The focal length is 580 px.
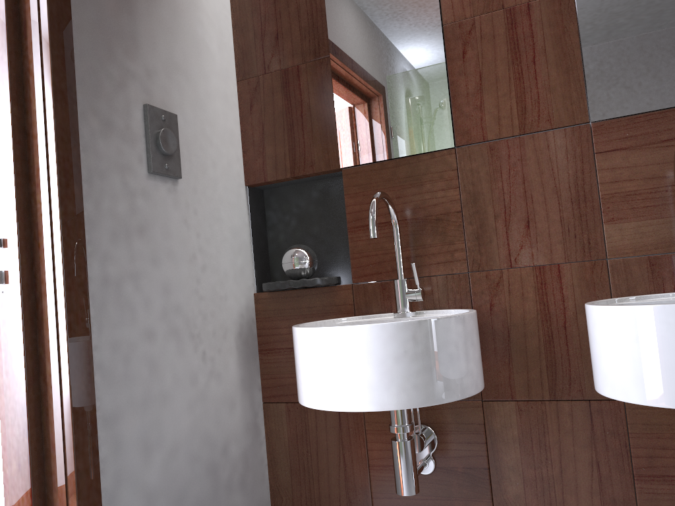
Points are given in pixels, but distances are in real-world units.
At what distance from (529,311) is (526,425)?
272 mm

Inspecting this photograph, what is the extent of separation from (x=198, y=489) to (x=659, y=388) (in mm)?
1023

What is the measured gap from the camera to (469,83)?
1.47 metres

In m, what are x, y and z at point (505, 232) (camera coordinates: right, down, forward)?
(0.41, -0.05, 1.42)

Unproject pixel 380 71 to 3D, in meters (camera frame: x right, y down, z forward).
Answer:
(0.12, -0.49, 1.56)

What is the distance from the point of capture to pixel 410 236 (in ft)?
4.99

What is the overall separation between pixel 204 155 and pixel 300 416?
0.77m

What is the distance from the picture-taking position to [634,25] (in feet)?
4.32

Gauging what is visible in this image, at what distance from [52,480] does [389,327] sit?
0.70m

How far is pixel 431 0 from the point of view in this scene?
59.4 inches

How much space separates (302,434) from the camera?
1635 mm

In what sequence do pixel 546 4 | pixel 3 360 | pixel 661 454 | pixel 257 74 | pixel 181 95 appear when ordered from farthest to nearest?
pixel 257 74 → pixel 181 95 → pixel 546 4 → pixel 661 454 → pixel 3 360

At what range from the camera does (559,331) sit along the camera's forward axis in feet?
4.50

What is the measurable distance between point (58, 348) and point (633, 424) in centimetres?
122

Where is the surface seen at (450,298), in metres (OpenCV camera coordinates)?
(0.29, 0.11, 1.48)

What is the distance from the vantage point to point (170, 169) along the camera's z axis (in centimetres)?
141

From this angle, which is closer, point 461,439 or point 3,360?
point 3,360

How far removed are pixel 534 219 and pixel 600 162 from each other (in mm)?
193

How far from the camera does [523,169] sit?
4.63ft

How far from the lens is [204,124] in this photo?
158cm

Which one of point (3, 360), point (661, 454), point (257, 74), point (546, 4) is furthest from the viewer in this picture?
point (257, 74)

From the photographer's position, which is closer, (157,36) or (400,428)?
(400,428)
